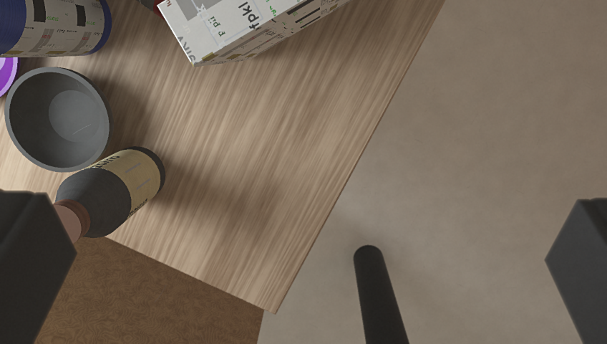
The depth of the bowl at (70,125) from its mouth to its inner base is 3.0 centimetres.
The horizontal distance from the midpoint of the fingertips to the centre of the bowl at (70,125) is 23.0 centimetres.
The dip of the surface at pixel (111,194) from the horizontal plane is 64°.
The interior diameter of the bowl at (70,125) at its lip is 8.4 centimetres.
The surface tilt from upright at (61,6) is 0°.
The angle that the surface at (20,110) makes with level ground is 71°.
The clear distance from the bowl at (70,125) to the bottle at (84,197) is 0.5 centimetres.
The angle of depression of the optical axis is 75°.
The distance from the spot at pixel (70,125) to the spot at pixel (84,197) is 13.8 centimetres.
